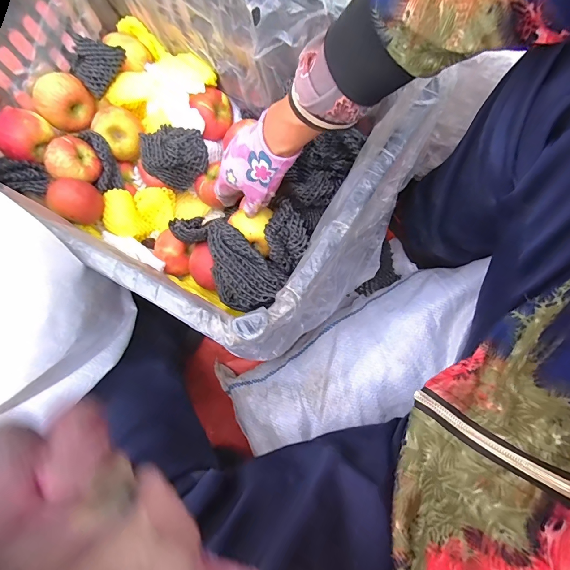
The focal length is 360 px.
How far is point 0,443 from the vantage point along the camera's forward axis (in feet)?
0.259

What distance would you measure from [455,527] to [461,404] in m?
0.069

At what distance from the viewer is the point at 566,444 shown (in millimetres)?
175

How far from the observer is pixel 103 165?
1.666ft

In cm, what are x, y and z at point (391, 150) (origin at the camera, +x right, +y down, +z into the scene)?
(9.4, -11.9, 31.5)

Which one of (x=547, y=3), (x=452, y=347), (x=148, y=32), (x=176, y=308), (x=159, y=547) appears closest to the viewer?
(x=159, y=547)

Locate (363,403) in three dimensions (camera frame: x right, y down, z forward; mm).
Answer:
(92, 139, 417)

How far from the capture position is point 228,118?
559 millimetres

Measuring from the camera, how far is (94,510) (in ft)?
0.365

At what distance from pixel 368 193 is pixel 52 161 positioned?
422mm

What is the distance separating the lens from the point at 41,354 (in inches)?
10.72

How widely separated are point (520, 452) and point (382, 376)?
0.707 feet

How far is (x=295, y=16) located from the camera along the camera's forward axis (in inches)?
14.44

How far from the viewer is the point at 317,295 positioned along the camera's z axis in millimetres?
346

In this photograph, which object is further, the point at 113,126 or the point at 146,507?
the point at 113,126

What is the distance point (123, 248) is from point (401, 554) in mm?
470

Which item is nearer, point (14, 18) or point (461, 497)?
point (461, 497)

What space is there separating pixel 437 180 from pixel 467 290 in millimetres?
138

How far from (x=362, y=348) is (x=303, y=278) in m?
0.182

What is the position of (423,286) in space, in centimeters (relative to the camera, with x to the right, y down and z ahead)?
(17.7, 0.1, 45.5)

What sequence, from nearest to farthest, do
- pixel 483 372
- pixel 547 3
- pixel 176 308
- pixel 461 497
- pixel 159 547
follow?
pixel 159 547, pixel 547 3, pixel 461 497, pixel 483 372, pixel 176 308

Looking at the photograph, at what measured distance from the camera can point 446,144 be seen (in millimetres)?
434

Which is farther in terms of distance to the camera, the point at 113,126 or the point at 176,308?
the point at 113,126
